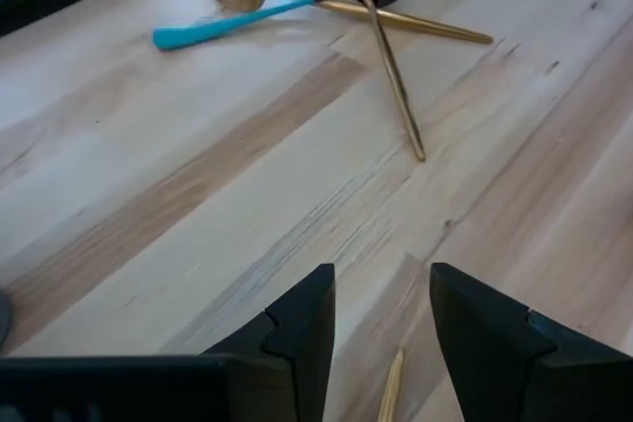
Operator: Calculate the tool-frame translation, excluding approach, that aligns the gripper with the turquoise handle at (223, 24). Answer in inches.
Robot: 3.8 inches to the left and 3.5 inches up
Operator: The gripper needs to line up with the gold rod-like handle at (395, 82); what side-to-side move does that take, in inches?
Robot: 0.7 inches to the right
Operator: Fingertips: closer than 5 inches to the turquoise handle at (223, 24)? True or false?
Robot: False
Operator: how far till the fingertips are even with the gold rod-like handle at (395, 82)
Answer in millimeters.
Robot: 143 millimeters
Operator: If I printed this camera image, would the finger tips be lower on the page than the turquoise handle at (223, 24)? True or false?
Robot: True
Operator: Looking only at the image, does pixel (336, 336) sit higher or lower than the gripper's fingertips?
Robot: Lower
